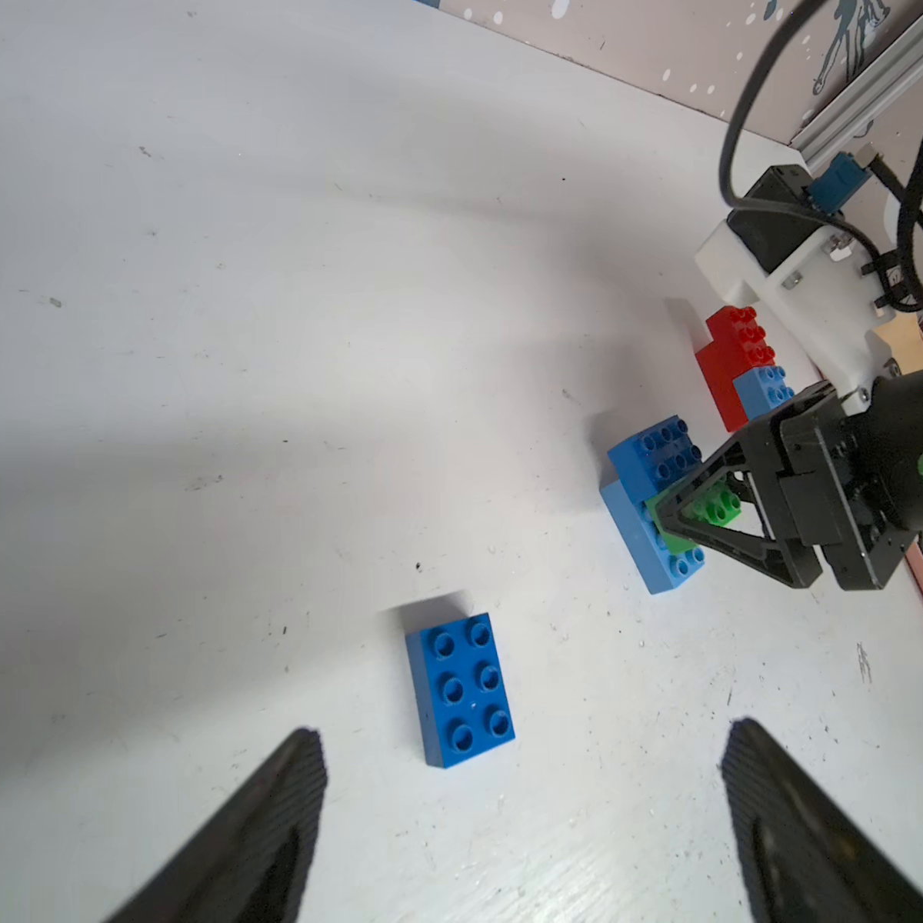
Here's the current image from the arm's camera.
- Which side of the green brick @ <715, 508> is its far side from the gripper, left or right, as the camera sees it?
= right
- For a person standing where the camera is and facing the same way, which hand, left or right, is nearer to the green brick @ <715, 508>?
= right
